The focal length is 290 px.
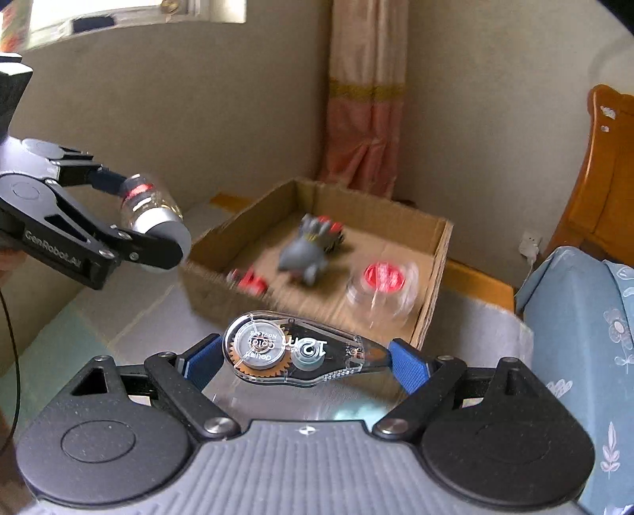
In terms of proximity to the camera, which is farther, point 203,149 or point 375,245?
point 203,149

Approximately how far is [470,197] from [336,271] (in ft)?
3.100

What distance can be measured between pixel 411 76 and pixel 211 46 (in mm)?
787

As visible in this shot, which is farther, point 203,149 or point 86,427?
point 203,149

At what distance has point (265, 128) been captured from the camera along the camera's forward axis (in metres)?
0.673

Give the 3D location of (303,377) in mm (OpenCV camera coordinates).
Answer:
(-2, 48, 128)

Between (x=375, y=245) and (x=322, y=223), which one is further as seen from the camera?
(x=375, y=245)

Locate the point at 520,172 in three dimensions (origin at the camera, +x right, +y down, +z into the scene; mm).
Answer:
(804, -373, 853)

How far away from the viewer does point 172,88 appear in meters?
0.404

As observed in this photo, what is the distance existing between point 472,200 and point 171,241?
3.836 feet

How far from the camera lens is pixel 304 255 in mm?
332

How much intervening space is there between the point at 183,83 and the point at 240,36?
0.181 m

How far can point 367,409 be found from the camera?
0.778 ft

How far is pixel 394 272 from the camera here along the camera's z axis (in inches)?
12.03

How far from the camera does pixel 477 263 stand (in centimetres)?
116.0

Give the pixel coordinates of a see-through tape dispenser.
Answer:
(297, 351)

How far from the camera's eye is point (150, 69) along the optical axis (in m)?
0.346

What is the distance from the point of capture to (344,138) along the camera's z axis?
85.6 centimetres
